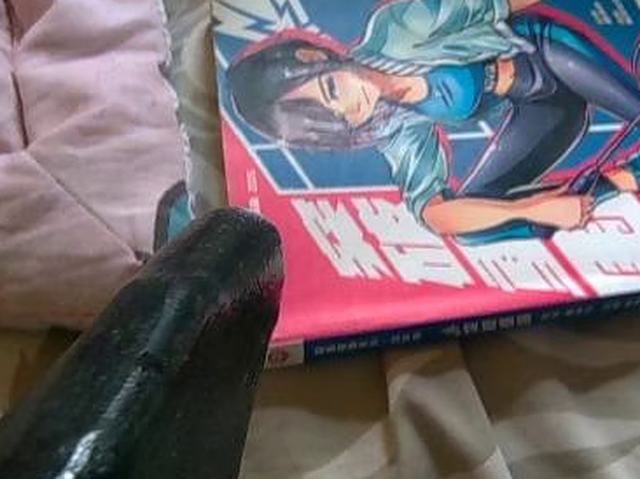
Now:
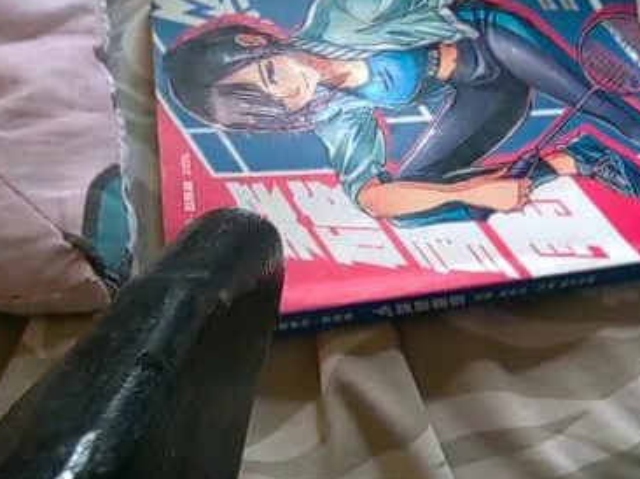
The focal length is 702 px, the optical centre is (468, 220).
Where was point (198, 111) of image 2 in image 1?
[261, 127]
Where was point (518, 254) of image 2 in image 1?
[583, 272]
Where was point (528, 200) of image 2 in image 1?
[591, 217]
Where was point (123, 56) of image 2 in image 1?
[183, 72]
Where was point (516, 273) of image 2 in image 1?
[582, 292]
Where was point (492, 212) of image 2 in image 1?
[555, 229]
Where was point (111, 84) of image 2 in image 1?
[174, 100]
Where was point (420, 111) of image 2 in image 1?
[480, 126]
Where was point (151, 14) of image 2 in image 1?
[211, 29]
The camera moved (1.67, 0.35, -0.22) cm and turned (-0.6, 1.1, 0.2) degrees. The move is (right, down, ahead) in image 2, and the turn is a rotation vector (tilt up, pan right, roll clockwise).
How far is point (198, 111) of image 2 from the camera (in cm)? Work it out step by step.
Same point in image 1: (261, 127)
Lens distortion: small
With the camera's turn undone = (261, 127) rotated by (0.6, -1.1, -0.2) degrees = (246, 120)
Parallax in x = 246 - 198 = 48 px
Pixels from centre = 246 - 468 = -222 px
Depth = (focal length * move right - pixels from centre * move ahead) / parallax = (702 * 1.67 - (-222) * (-0.22)) / 48 = (1172.34 - 48.84) / 48 = 1123.5 / 48 = 23.4 cm
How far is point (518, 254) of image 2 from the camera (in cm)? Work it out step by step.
Same point in image 1: (583, 272)
Lens distortion: small
With the camera's turn undone = (583, 272) rotated by (0.6, -1.1, -0.2) degrees = (569, 264)
Parallax in x = 569 - 518 = 51 px
Pixels from centre = 569 - 468 = 101 px
Depth = (focal length * move right - pixels from centre * move ahead) / parallax = (702 * 1.67 - 101 * (-0.22)) / 51 = (1172.34 - (-22.22)) / 51 = 1194.56 / 51 = 23.4 cm
